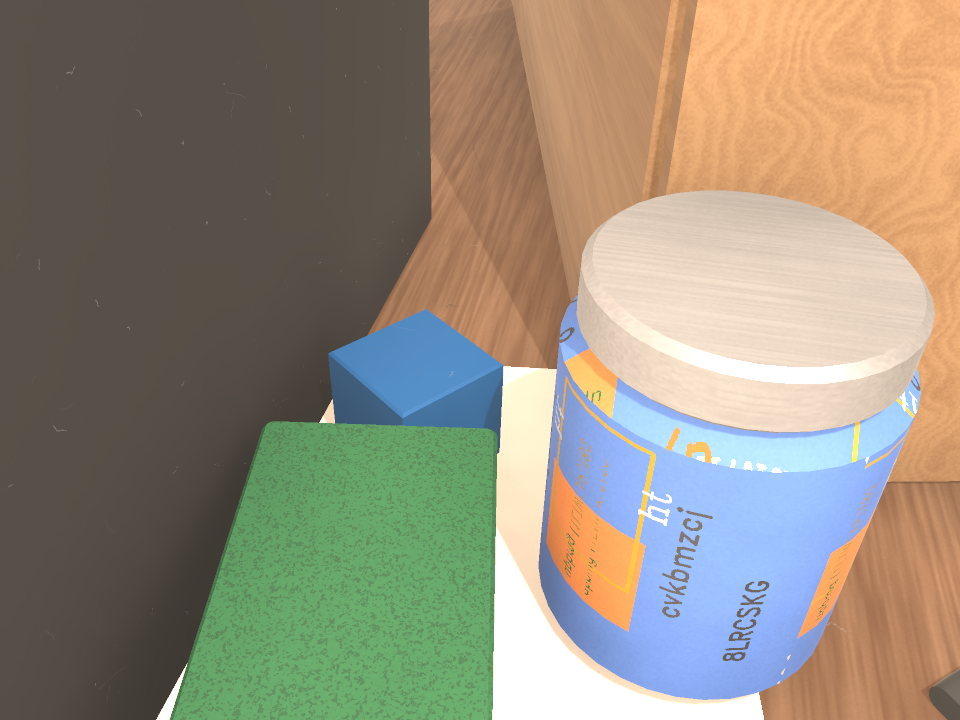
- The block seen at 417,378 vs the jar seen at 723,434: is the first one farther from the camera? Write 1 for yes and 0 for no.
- 1
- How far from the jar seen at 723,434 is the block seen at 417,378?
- 10.5 centimeters
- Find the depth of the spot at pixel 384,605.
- 18.8 centimeters
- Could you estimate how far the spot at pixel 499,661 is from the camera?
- 22.0 centimeters
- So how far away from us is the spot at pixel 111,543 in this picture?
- 17.6 centimeters
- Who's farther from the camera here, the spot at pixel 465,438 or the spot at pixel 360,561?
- the spot at pixel 465,438
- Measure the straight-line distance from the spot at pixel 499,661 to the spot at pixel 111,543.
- 9.6 centimeters
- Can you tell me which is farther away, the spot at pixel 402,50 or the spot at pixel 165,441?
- the spot at pixel 402,50
